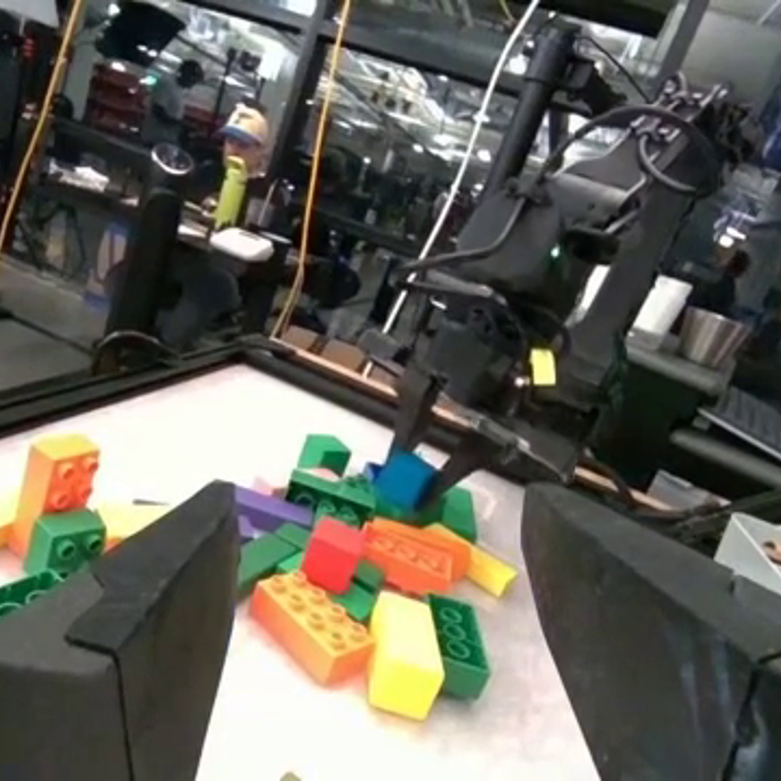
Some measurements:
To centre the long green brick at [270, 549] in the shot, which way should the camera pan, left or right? Left
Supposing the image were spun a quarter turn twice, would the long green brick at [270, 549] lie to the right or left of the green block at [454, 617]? Right
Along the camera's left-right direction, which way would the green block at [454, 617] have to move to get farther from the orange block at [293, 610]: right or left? Right
